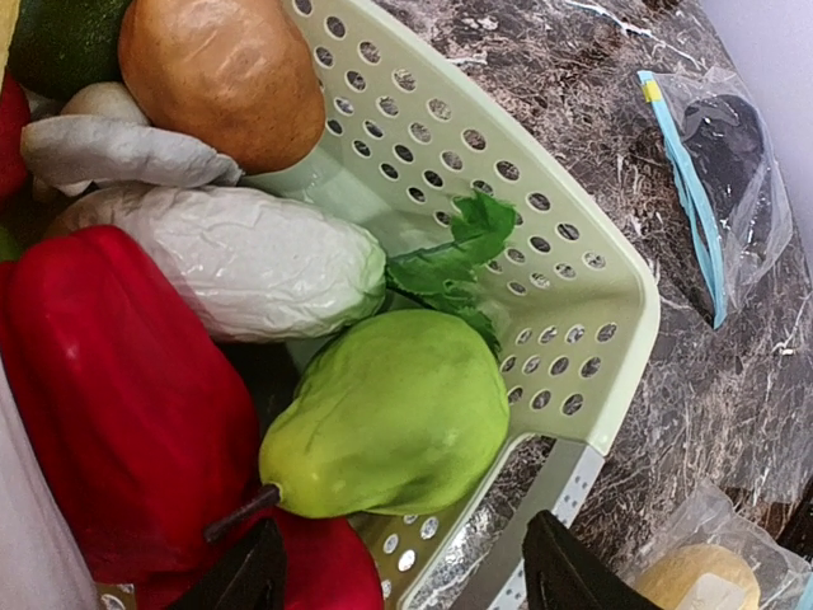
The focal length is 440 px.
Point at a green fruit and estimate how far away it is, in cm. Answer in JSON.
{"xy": [394, 426], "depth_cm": 10.5}
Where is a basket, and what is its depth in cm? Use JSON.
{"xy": [416, 136], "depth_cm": 14.5}
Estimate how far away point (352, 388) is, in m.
0.112
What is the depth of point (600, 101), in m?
0.262
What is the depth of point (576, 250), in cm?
14.0
